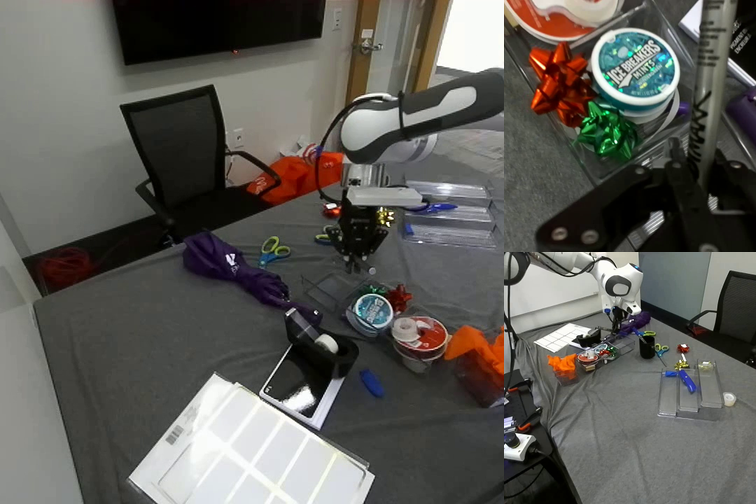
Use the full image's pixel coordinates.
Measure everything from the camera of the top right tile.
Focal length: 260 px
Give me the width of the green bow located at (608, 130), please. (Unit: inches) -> 1.6 inches
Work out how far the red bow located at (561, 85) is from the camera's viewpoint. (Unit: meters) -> 0.198 meters
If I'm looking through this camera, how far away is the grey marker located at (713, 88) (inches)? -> 4.7 inches
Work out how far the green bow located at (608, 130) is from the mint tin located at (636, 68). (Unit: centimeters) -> 5.9 centimeters
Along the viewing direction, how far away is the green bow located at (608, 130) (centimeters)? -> 21.5 centimeters
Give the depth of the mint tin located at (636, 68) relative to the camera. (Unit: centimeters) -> 22.2 centimeters
